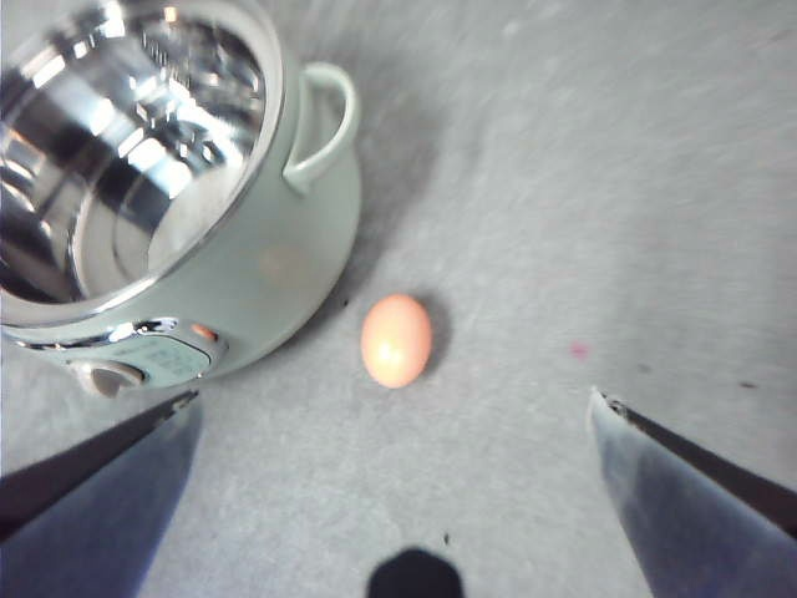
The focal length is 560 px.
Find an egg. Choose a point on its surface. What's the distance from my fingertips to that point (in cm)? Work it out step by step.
Where the fingertips would meet: at (407, 405), depth ≈ 13.4 cm
Egg: at (396, 340), depth ≈ 33.2 cm
Ahead = object depth - fingertip depth = 33.2 - 13.4 = 19.8 cm
Right of the fingertips ≈ -0.7 cm
Down from the fingertips ≈ 0.0 cm
Distance = √(ahead² + right² + down²) = √(19.8² + (-0.7)² + 0.0²) = 19.8 cm
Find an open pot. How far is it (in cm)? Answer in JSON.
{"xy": [268, 267], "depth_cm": 31.2}
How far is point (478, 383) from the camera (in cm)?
34.6
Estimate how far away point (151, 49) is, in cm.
36.2
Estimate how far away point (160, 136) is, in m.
0.41
